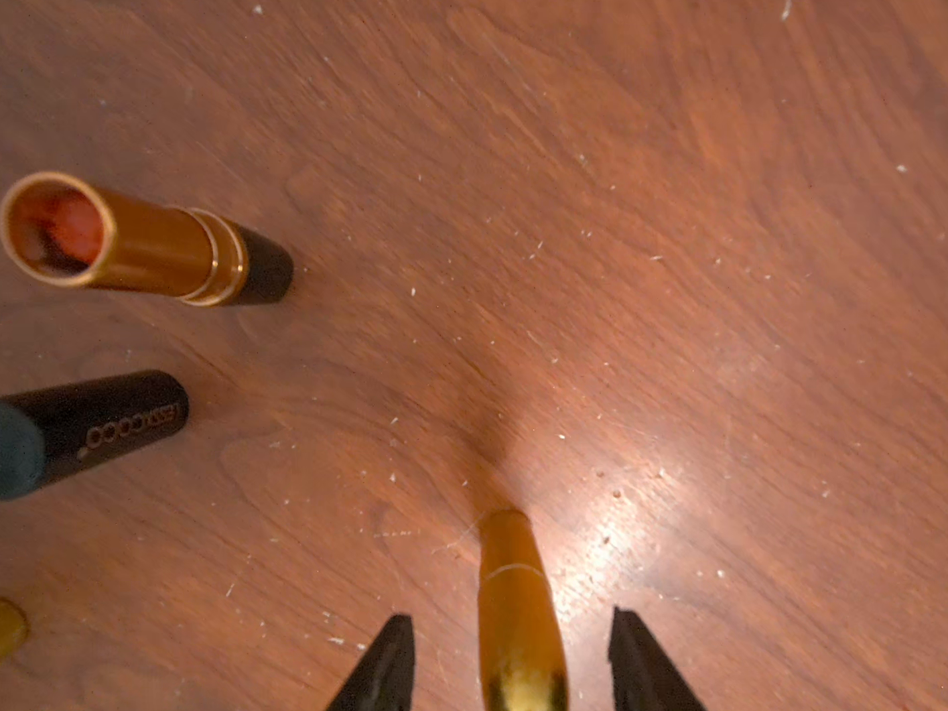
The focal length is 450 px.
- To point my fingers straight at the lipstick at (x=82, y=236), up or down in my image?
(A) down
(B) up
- (B)
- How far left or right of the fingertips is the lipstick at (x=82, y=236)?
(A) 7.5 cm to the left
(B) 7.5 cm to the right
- (A)
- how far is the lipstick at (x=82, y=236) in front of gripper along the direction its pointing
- 1.7 cm
